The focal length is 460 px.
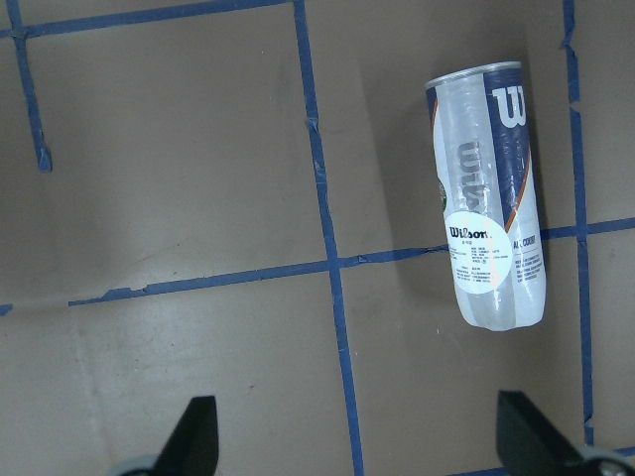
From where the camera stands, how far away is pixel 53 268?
0.420 m

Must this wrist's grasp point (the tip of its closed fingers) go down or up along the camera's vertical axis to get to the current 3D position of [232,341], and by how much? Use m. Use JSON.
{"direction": "down", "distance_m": 0.041}

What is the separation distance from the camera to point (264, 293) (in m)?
0.430

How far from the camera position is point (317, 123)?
0.409m

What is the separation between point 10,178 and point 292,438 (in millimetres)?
357

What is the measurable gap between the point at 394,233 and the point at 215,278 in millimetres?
171

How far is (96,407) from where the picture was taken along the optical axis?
441 millimetres

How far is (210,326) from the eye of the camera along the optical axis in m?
0.433

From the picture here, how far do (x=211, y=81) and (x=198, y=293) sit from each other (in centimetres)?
19.1

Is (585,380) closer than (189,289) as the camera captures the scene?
No

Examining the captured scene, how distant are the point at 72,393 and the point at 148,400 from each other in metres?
0.072

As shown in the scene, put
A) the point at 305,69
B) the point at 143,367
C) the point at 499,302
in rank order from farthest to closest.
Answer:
the point at 143,367 > the point at 305,69 > the point at 499,302

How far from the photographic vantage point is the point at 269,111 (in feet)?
1.332

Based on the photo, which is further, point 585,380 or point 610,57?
point 585,380

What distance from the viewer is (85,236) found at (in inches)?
16.40

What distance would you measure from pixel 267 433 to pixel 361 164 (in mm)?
277

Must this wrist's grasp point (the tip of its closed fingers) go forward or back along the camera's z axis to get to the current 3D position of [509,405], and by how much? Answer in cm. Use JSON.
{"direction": "back", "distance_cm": 2.3}

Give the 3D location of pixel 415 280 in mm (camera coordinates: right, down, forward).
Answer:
(87, 43, 433)

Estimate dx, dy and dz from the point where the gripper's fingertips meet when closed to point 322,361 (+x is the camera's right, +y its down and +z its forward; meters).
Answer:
(-0.011, 0.062, 0.282)

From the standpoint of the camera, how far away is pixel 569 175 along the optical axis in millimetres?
424

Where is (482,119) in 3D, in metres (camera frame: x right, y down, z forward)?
(0.120, -0.087, 0.346)

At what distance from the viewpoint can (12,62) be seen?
392 mm

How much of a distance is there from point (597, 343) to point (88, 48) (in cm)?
54.5

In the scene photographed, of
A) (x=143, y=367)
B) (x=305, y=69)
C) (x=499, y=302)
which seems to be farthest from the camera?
(x=143, y=367)

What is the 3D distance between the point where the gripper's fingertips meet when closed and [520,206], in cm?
25.6

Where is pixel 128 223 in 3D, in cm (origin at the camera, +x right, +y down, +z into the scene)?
(-17.7, -1.0, 41.6)

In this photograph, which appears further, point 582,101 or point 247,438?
point 247,438
